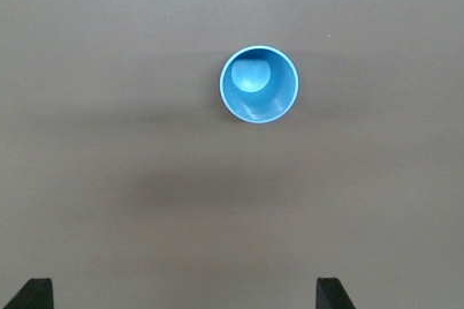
the blue cup seen at [258, 76] in-plane fingertip correction - 6 centimetres to the right; 8 centimetres up
the blue cup seen at [258, 76] forward separation from the jaw tips along the tool axis - 38 centimetres
